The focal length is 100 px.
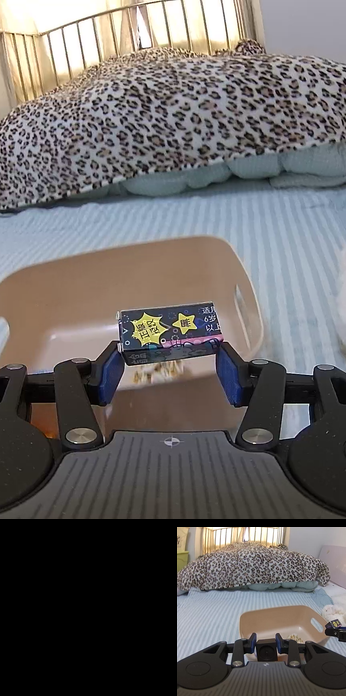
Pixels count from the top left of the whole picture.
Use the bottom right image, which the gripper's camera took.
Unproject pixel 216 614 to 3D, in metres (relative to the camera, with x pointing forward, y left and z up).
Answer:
(0.496, 0.247, -0.015)

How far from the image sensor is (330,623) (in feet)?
0.633

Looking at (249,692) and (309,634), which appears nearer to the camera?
(249,692)

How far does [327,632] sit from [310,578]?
2.301 feet

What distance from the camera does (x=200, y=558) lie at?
69.0 cm

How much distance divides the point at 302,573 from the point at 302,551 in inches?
30.66

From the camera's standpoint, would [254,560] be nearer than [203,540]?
Yes

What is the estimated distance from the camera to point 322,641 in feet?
0.753

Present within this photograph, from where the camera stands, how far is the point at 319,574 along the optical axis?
0.776 meters

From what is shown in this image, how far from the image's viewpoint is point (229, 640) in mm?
359

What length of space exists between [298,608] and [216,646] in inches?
14.91

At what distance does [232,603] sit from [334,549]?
143.0cm

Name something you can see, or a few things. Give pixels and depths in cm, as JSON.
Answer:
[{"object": "striped bed sheet", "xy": [207, 615], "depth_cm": 48.2}, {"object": "black cube", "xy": [266, 649], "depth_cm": 12.0}]

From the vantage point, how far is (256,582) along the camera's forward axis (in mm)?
760

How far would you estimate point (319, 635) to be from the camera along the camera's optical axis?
33.0 cm

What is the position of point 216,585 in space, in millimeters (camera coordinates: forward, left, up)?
(735, 379, 222)

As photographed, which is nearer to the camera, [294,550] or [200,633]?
[200,633]

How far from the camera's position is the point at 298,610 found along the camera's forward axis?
0.405m
